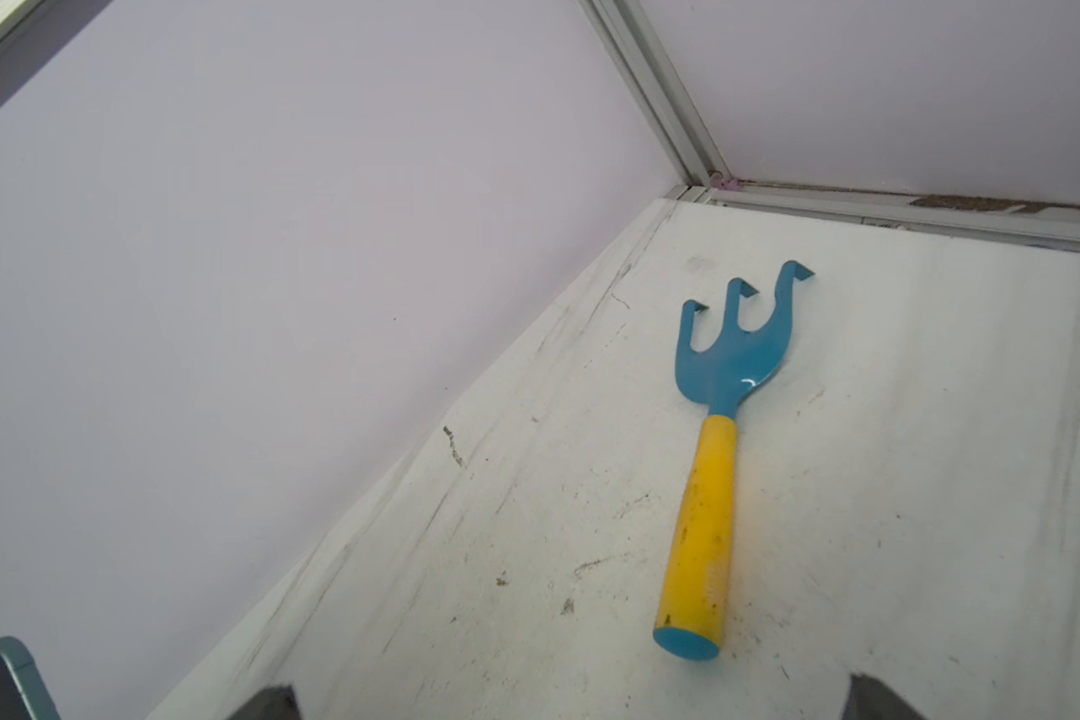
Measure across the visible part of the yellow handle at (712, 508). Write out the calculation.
True size ≈ 10.2 cm
Edges: (683, 657), (731, 418)
Apparent size = √((731 − 683)² + (657 − 418)²) = 244 px
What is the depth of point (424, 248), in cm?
50.0
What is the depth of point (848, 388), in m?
0.261
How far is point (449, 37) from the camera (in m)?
0.459
